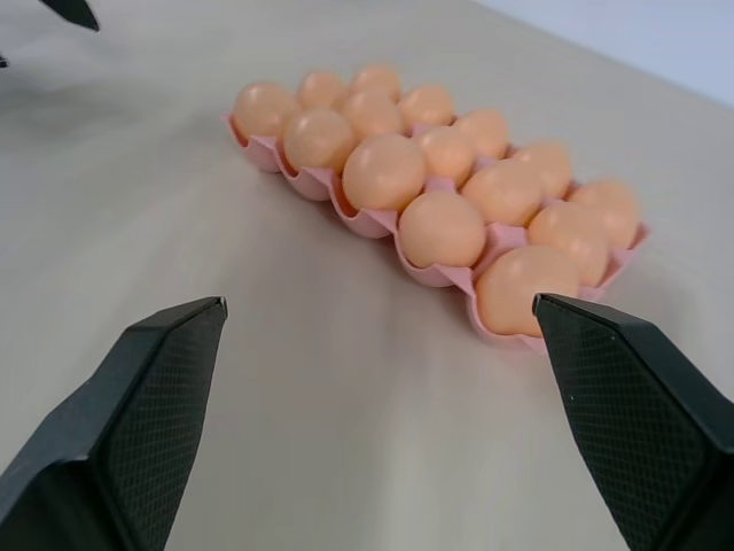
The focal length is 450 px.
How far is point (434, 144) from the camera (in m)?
0.240
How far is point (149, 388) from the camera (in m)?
0.065
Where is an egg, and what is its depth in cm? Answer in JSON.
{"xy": [529, 270], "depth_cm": 18.6}
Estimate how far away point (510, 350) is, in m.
0.207
